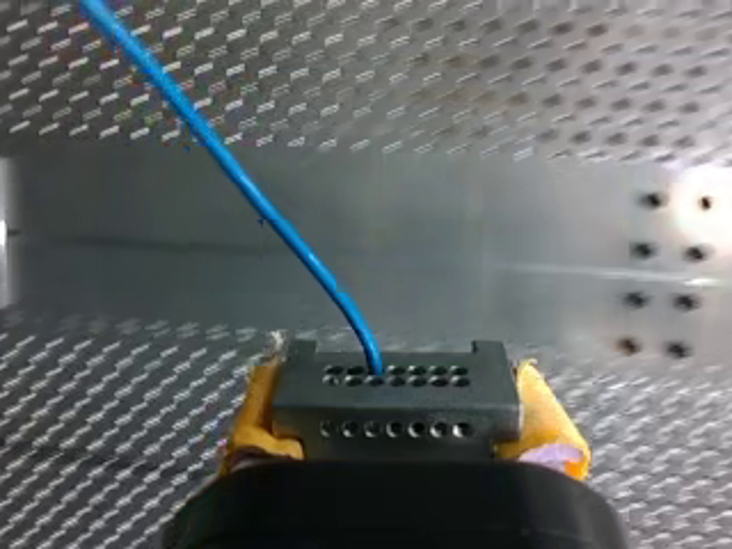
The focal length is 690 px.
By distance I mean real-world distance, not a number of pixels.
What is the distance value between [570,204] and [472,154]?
68 millimetres

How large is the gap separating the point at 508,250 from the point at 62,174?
289mm

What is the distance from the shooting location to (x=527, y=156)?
418mm

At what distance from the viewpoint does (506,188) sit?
0.42 metres

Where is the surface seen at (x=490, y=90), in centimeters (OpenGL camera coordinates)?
(7.4, 11.0, -41.3)

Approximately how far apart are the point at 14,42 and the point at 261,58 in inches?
6.15

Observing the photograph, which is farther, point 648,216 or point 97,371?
point 97,371

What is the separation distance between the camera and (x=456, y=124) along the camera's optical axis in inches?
16.48

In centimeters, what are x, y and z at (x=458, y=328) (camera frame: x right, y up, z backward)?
(6.0, -3.5, -44.1)

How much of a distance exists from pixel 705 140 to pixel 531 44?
11.7cm

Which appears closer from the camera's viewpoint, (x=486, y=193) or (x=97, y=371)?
(x=486, y=193)

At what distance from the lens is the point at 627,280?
0.42 m

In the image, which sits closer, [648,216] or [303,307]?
[648,216]

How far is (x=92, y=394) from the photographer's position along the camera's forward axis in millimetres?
476

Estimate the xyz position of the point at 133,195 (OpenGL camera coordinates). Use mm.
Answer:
(-149, 51, -450)

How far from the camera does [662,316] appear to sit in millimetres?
425

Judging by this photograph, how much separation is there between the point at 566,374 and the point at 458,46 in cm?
21.4

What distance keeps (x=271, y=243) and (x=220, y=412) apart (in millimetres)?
122

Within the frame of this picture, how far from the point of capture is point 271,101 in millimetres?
428

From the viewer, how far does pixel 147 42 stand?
0.43 meters

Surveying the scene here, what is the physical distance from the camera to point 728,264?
415mm
